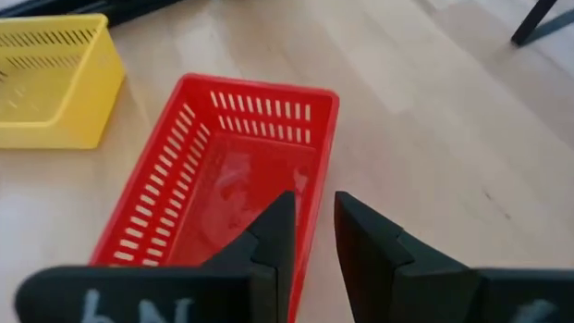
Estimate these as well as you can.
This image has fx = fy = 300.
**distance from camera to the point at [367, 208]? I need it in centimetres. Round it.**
Around 9 centimetres

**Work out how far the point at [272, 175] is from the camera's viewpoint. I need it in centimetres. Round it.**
Around 22 centimetres

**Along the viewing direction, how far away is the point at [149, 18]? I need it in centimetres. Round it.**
Around 32 centimetres

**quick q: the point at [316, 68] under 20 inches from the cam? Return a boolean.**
True

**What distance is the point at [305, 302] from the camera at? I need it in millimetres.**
Around 182 millimetres

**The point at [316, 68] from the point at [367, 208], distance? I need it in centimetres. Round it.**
Around 20 centimetres

